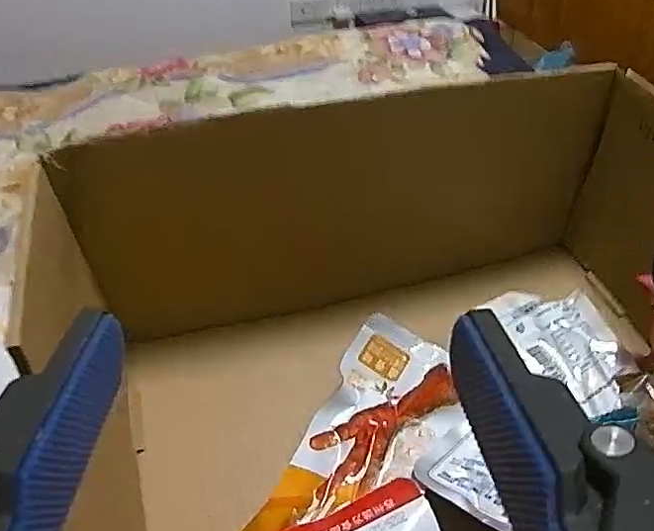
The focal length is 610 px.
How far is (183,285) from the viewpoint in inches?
11.69

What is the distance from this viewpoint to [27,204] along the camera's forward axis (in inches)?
8.12

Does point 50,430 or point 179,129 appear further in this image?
point 179,129

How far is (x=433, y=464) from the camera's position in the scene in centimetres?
25.2

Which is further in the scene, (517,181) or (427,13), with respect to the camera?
(427,13)

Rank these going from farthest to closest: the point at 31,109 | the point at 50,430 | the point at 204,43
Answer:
1. the point at 204,43
2. the point at 31,109
3. the point at 50,430

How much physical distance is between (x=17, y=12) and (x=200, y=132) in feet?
5.922

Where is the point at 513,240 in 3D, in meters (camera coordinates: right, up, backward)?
(0.111, 0.012, -0.353)

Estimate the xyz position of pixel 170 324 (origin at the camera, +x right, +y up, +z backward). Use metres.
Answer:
(-0.081, -0.033, -0.312)

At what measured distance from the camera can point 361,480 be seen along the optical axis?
245mm

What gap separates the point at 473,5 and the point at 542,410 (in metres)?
2.338

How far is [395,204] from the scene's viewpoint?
0.307m

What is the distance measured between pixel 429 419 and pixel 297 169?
0.132 meters

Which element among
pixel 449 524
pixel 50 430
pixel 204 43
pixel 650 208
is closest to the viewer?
pixel 50 430

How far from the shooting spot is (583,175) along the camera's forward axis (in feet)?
1.114

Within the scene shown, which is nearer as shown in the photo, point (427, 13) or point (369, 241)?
point (369, 241)

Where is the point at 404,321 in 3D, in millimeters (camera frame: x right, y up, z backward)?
(42, -31, -330)

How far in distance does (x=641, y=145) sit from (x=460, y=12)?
202.7 centimetres

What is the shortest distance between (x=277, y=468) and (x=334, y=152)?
0.483 ft

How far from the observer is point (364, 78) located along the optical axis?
1.169 meters

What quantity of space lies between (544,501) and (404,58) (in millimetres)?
1261

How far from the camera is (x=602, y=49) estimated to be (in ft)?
5.228

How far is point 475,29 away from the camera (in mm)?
1350
